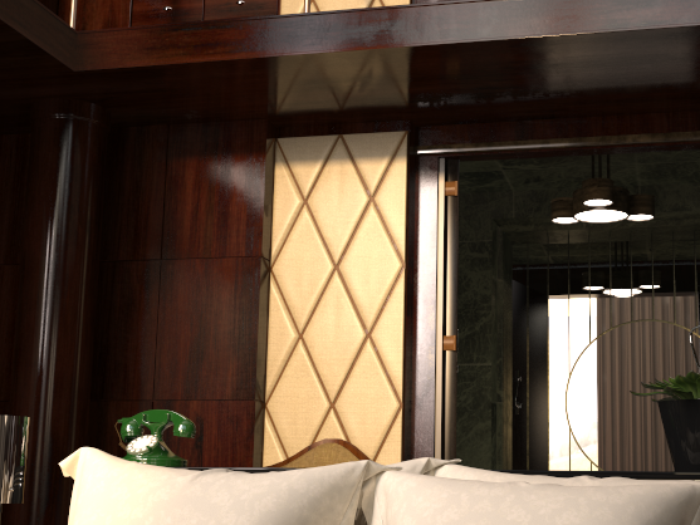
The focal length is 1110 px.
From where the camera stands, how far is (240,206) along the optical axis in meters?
4.83

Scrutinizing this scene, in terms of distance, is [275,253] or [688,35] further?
[275,253]

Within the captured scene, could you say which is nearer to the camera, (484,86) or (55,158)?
(484,86)

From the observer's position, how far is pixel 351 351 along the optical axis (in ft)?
15.3

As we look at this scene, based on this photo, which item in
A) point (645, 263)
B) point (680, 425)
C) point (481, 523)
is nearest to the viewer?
point (481, 523)

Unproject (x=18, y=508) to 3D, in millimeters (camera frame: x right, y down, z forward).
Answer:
(-1289, 959, 4420)

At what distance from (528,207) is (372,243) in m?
1.75

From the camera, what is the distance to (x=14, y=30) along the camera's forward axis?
4066 mm

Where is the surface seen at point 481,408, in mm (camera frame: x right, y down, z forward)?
(723, 803, 6052)

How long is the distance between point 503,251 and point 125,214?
231cm

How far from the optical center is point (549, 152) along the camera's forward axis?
4748 mm

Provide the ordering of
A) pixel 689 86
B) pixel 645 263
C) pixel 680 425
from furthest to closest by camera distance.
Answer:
pixel 645 263 > pixel 689 86 > pixel 680 425

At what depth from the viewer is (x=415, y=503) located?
5.14 ft

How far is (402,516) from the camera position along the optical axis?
156 cm

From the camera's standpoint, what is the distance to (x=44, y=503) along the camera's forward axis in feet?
14.5

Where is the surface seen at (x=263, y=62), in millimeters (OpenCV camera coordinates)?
(-323, -752, 4254)

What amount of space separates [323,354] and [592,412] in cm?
216

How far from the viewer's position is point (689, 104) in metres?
4.52

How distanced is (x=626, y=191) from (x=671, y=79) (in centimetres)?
111

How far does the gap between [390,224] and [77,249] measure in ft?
4.22

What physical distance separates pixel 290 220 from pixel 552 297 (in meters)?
2.13

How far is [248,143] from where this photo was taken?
4.89 metres

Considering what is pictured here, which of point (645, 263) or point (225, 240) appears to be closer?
point (225, 240)
